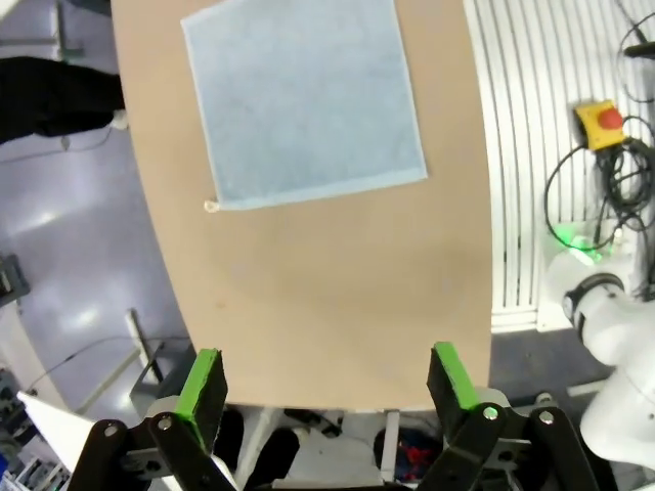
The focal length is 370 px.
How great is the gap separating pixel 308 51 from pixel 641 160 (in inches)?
26.07

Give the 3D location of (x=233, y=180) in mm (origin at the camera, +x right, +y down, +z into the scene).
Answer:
(-151, -119, 592)

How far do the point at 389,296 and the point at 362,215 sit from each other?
0.145m

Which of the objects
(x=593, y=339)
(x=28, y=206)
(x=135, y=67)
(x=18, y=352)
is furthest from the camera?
(x=18, y=352)

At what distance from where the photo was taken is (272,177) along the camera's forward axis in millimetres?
577

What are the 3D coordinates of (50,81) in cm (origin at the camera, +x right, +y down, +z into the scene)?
(-93.1, -58.1, 91.1)

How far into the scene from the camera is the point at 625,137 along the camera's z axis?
521mm

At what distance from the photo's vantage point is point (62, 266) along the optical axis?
202.3cm

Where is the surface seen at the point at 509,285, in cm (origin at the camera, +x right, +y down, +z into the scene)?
(37.8, 6.8, 70.1)

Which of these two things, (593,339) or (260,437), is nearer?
(593,339)

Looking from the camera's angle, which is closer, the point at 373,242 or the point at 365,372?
the point at 373,242

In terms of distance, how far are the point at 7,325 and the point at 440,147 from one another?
150.49 inches

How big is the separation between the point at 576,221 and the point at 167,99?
79.3 centimetres

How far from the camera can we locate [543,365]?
158.8cm

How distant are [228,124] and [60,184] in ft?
6.172

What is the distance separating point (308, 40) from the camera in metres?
0.485

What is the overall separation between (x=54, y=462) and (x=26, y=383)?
2.035 metres

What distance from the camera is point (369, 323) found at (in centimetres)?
63.9

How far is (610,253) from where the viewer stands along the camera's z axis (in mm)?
557

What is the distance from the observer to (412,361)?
25.66 inches

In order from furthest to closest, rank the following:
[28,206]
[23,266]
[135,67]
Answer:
[23,266], [28,206], [135,67]

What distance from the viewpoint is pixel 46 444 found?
3463mm

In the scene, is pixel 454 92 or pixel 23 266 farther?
pixel 23 266
